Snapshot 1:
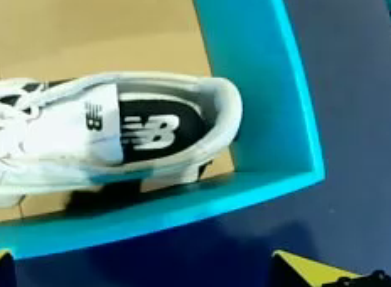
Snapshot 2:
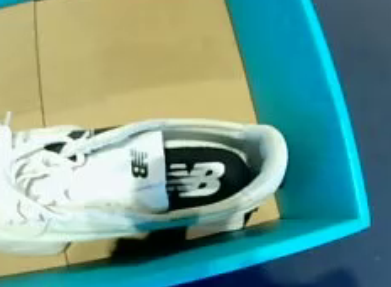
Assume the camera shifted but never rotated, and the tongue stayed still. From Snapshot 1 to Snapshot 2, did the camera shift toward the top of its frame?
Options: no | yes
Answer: yes
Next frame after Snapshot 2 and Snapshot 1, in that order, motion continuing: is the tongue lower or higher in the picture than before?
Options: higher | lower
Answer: higher
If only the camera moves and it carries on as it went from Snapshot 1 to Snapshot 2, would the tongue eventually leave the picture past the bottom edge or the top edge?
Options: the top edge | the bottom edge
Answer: the bottom edge
